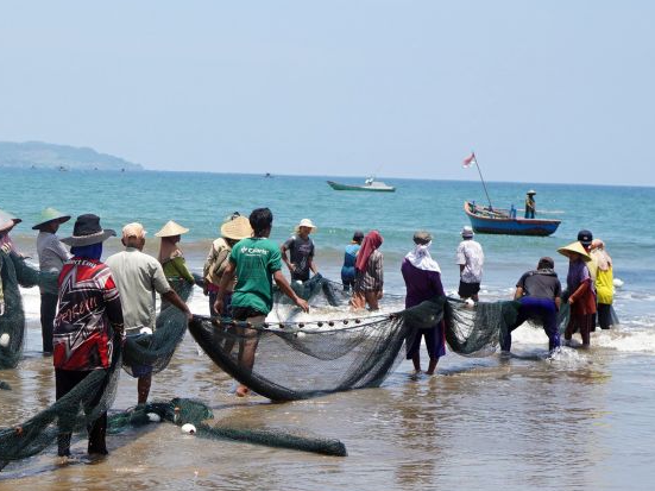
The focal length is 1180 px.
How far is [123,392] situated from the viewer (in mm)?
10513

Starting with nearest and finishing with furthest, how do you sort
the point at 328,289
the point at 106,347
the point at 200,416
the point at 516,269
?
the point at 106,347 < the point at 200,416 < the point at 328,289 < the point at 516,269

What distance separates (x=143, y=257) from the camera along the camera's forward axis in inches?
331

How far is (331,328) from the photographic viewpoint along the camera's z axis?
36.7 feet

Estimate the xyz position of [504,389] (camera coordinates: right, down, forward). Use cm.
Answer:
(172, 142, 1176)

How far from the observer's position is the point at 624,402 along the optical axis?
11.4 metres

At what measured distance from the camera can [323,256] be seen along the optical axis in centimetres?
3381

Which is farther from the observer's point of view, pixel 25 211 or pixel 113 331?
pixel 25 211

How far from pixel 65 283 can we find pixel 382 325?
4.72 metres

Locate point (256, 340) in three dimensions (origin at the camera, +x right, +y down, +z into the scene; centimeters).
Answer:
(-59, 79, 980)

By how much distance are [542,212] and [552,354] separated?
66287mm

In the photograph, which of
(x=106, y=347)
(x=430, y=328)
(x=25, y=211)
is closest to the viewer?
(x=106, y=347)

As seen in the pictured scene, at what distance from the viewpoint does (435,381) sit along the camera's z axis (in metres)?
12.0

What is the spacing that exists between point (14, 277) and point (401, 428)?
3951mm

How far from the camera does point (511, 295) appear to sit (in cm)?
2338

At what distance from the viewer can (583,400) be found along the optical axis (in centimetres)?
1141

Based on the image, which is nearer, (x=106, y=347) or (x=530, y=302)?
(x=106, y=347)

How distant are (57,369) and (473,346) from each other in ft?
21.2

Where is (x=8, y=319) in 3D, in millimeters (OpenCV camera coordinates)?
(-3050, 701, 11026)

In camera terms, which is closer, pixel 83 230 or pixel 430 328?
pixel 83 230

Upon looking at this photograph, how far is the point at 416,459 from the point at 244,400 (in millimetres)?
2393

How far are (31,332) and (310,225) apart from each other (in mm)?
3859

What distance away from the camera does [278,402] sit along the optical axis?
10205 mm
